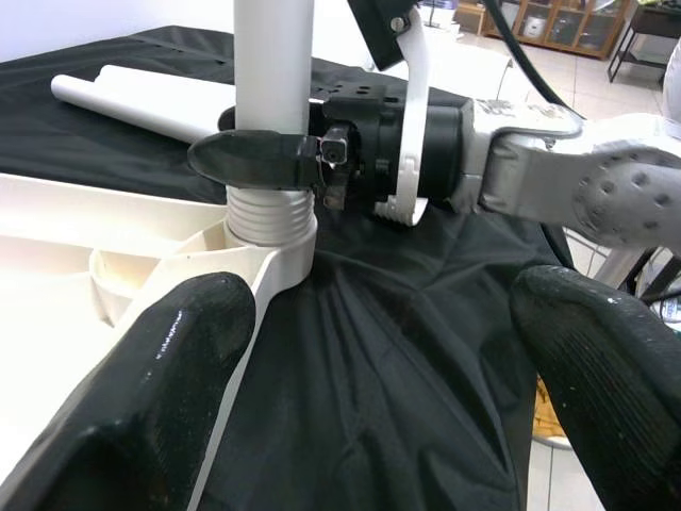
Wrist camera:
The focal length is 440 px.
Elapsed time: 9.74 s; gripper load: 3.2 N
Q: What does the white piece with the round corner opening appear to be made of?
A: Moulded plastic
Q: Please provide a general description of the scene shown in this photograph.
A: A robotic arm with a dark gripper is holding an upright white tube at the corner of a white plastic piece. The work surface is covered with black fabric, and further white tubes lie on it. A tiled floor and some furniture are visible in the background.
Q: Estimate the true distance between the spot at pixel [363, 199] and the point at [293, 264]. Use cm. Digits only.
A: 5.8
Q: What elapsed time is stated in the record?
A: The stated elapsed time is 9.74 s.
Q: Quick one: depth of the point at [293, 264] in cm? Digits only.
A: 25.7
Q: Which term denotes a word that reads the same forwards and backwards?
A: A palindrome
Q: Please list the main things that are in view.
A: Robotic arm, gripper fingers, white tubes, white plastic piece, black cloth, tiled floor, wooden cabinet
